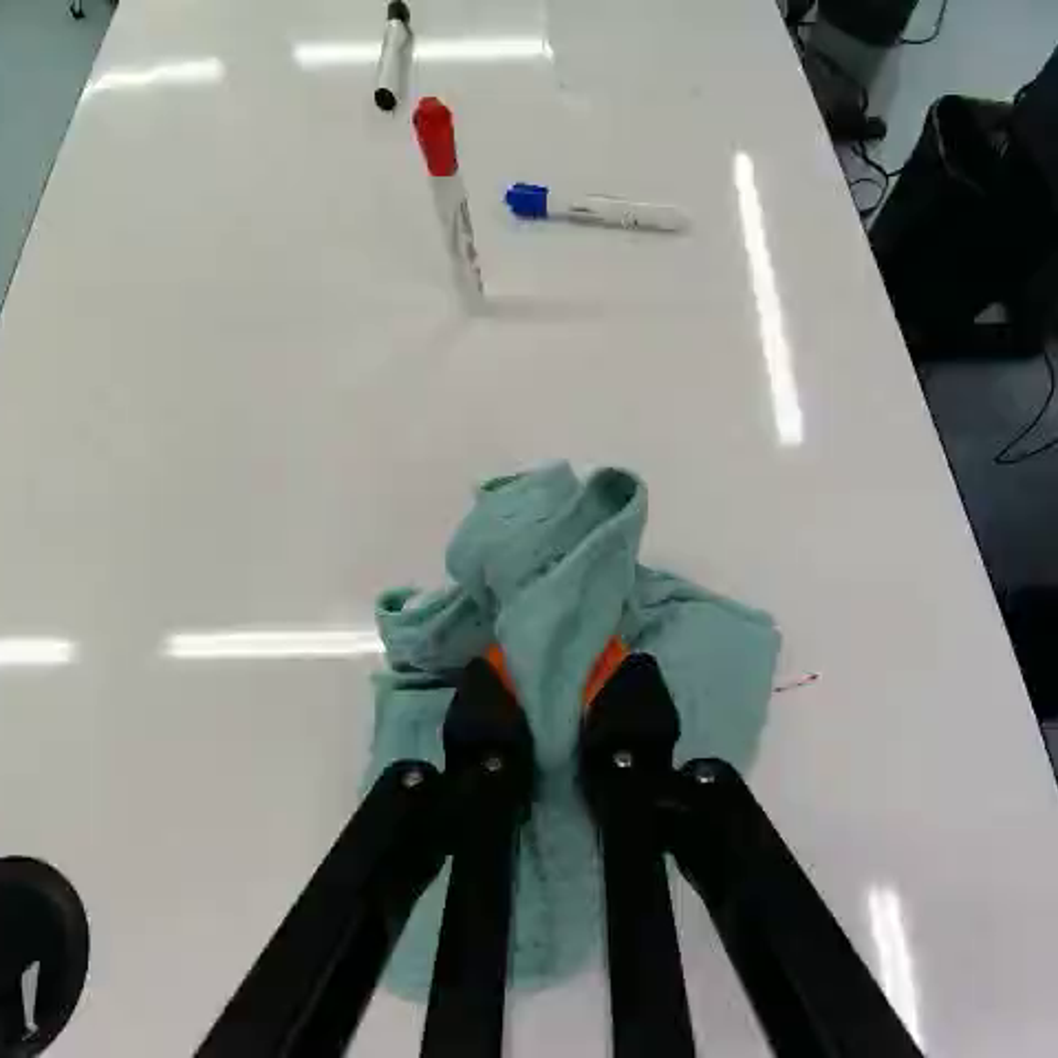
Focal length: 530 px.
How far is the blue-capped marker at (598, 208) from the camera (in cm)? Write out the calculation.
Real size: about 12.6 cm
Opposite edges: (505, 198), (687, 218)
Size in the image = sqrt((687 - 505)^2 + (218 - 198)^2) = 183 px
Depth = focal length * real size / size in the image = 530 * 12.6 / 183 = 36.5 cm
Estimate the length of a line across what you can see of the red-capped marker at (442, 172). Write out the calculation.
Real size: about 11.5 cm
Opposite edges: (427, 97), (469, 307)
Size in the image = sqrt((469 - 427)^2 + (307 - 97)^2) = 214 px
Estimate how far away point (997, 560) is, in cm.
109.6
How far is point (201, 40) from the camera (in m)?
0.439
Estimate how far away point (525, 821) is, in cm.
12.8
